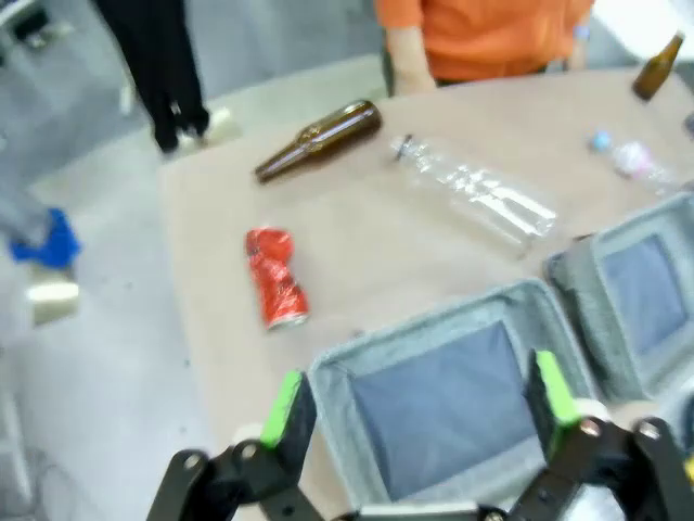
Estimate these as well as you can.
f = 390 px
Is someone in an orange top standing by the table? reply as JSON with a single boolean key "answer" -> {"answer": true}
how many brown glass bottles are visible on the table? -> Two
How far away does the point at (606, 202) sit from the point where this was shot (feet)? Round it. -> Around 2 ft.
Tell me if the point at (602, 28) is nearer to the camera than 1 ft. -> No.
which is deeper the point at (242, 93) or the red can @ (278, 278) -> The point at (242, 93).
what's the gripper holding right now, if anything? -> Nothing, it's open and empty
